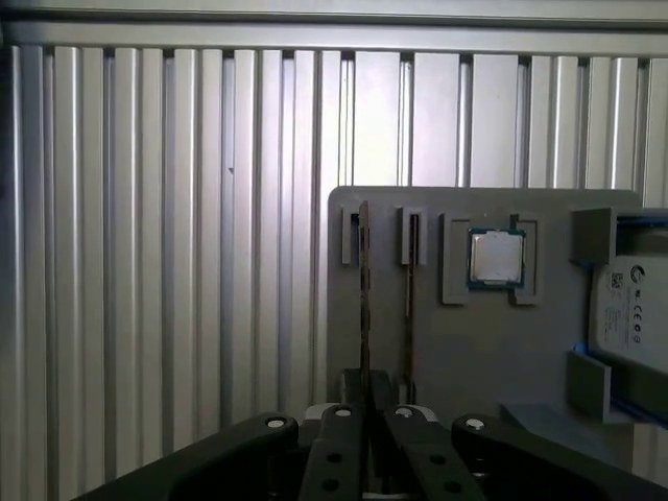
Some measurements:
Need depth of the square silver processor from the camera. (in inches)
10.1 inches
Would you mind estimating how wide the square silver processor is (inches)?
1.3 inches
